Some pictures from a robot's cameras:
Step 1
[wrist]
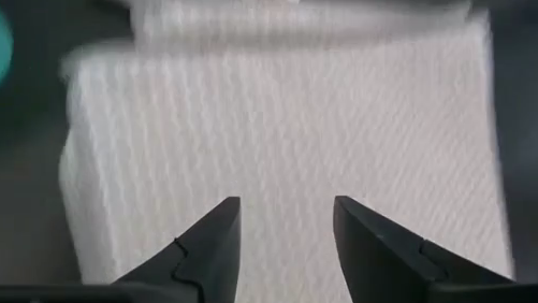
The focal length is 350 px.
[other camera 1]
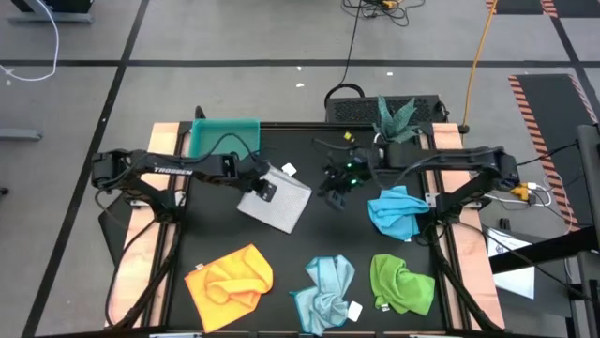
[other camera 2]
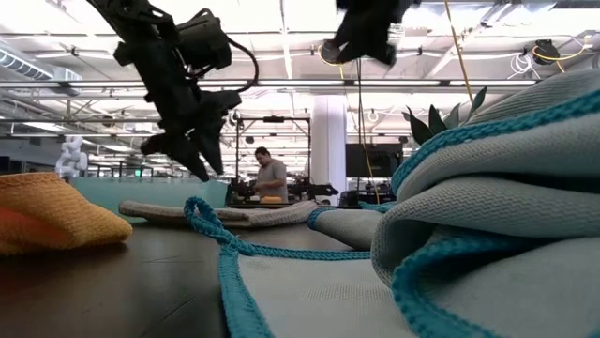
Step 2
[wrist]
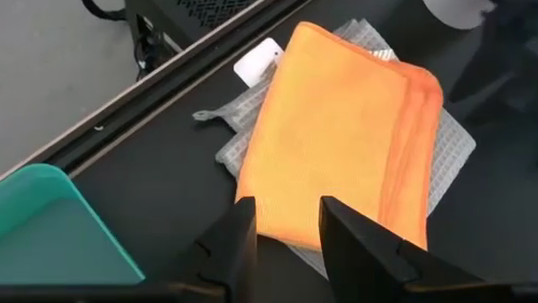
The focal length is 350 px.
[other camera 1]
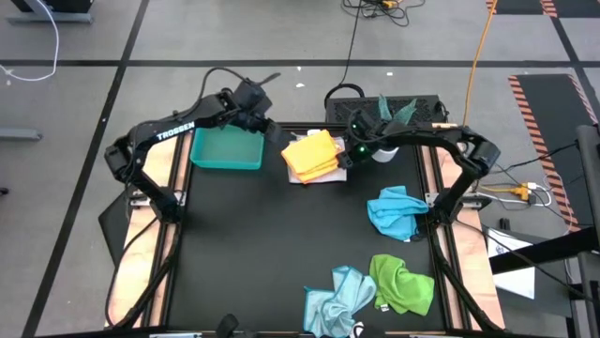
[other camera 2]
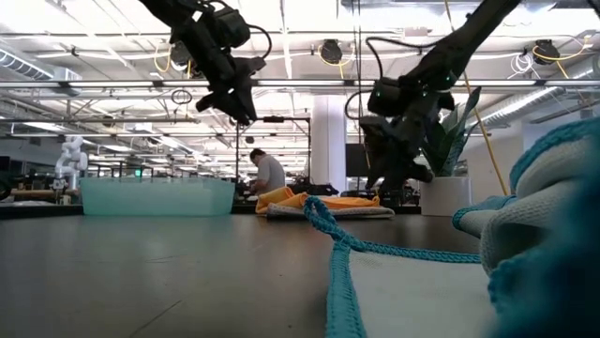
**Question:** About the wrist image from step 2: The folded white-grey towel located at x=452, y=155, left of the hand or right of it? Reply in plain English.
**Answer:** With the gripper as reference, the folded white-grey towel located at x=452, y=155 sits to the right.

